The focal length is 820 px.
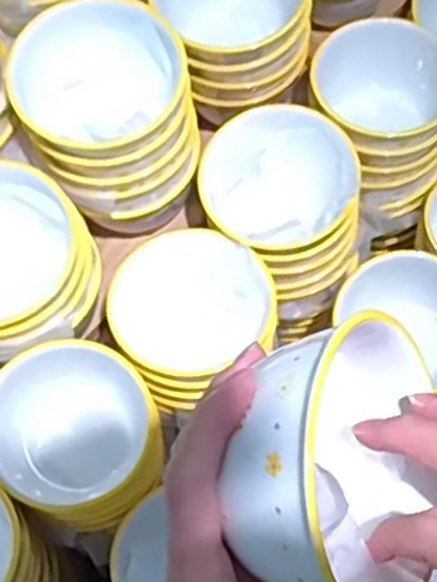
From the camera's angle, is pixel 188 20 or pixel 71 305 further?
pixel 188 20

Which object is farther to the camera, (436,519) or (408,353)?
(408,353)

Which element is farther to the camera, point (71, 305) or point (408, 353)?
point (71, 305)

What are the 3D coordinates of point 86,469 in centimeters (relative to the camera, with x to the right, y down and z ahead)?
(-9.9, 13.5, 61.2)

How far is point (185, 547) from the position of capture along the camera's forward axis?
285 millimetres

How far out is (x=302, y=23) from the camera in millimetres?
641

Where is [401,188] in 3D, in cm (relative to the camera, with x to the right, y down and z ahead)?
(15.3, -8.5, 69.4)

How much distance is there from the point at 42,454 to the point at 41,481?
2.0 cm

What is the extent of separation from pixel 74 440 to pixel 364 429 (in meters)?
0.336

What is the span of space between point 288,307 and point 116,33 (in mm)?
248

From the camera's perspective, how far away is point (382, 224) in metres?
0.711

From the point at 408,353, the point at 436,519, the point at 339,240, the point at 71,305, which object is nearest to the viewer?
the point at 436,519

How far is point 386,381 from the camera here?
1.128 ft

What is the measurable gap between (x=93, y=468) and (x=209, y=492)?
13.62 inches

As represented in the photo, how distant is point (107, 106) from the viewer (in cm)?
61.1

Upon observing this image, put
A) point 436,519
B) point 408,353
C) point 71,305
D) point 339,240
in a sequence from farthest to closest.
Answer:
point 339,240 → point 71,305 → point 408,353 → point 436,519

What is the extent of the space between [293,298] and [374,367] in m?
0.347

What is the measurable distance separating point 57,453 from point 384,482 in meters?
0.327

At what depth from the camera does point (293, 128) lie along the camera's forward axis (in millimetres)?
627

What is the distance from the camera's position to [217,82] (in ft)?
2.097

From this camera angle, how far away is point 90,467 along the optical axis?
24.12 inches

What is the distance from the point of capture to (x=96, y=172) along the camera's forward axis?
22.77 inches

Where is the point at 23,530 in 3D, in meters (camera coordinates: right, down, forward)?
(-0.128, 0.158, 0.536)
